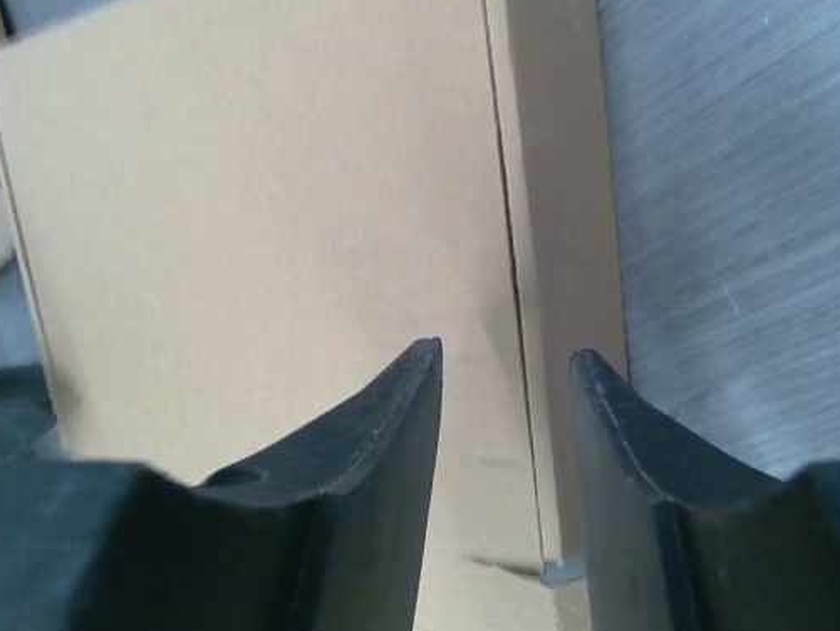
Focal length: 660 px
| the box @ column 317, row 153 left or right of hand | left |
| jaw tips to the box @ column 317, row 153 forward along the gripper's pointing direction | 0.069 m |
